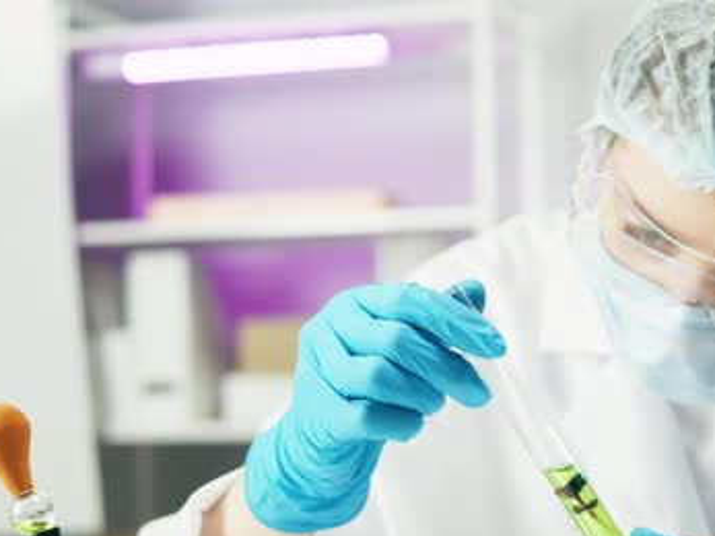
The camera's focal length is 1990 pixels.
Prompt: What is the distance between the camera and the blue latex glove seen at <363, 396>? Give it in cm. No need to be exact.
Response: 101 cm.

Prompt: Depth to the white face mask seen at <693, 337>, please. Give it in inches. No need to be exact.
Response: 45 in.

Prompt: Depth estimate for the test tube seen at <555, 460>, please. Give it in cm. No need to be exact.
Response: 97 cm.

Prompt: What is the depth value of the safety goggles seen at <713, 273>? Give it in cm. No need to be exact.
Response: 111 cm.

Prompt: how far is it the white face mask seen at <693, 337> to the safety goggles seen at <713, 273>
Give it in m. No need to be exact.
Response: 0.05 m.

